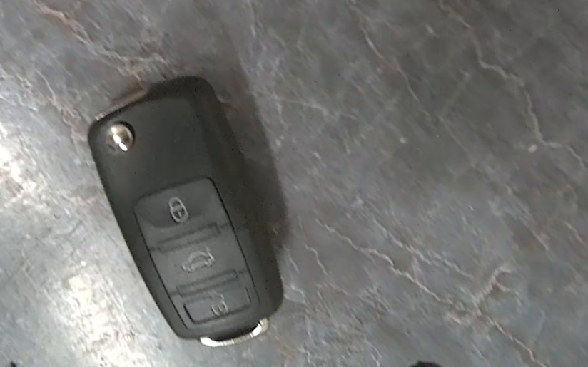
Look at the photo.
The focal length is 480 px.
How much farther away does the surface at (434, 125) sit than the surface at (81, 35)? I need it in centimeters.
Something like 2.6 centimetres.
Of the surface at (58, 54) and the surface at (559, 333), which has the smaller depth?
That would be the surface at (58, 54).
depth from camera for the surface at (358, 167)
I need it in centimeters.
Roughly 13.6 centimetres.
Kindly provide the distance between the surface at (81, 35) and the surface at (58, 54). I need it in centimeters.
Roughly 0.7 centimetres in a straight line.
closer one? the surface at (539, 152) / the surface at (350, 10)
Looks like the surface at (350, 10).
From the surface at (434, 125), how far is the surface at (539, 152)? I need it in centimeters.
It comes to 3.2 centimetres.
